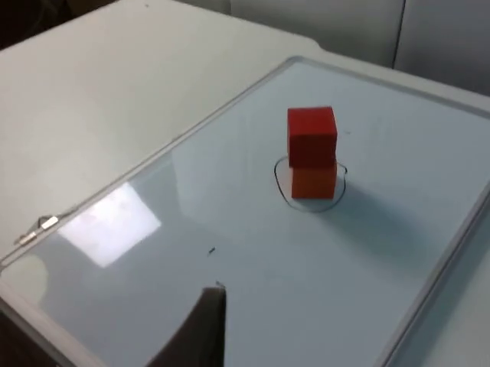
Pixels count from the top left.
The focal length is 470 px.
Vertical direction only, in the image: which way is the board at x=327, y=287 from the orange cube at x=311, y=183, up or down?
down
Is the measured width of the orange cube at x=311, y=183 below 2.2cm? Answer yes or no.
No.
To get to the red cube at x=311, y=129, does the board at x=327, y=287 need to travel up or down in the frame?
up
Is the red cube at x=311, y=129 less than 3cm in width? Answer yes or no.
No.
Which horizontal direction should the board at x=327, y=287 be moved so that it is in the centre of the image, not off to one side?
left
